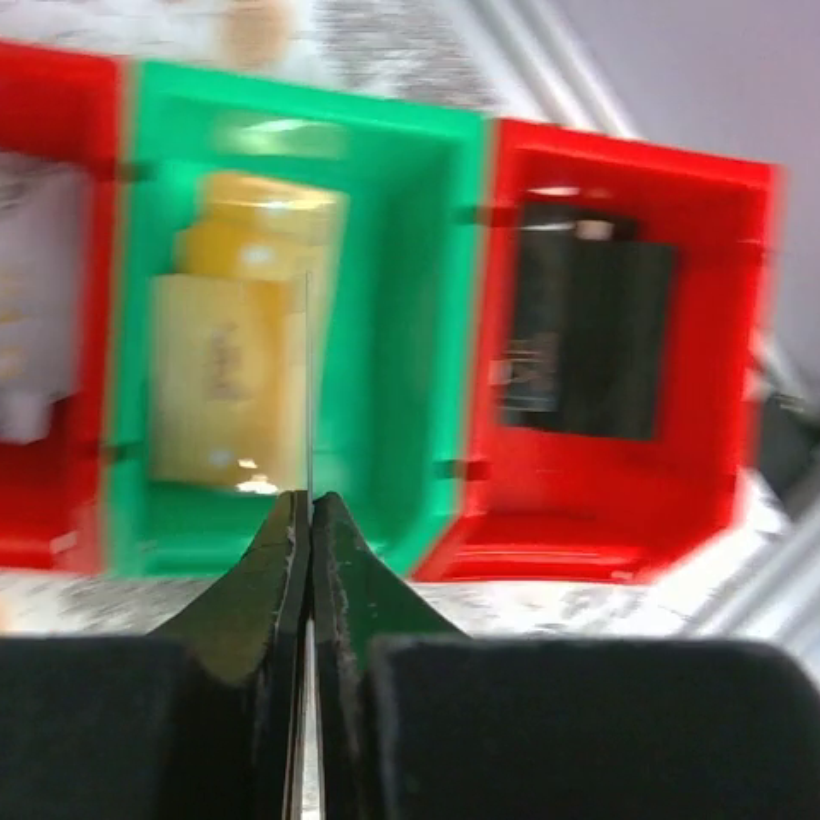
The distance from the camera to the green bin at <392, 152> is 268 millimetres.
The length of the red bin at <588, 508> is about 176 millimetres.
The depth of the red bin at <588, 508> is 348 millimetres.
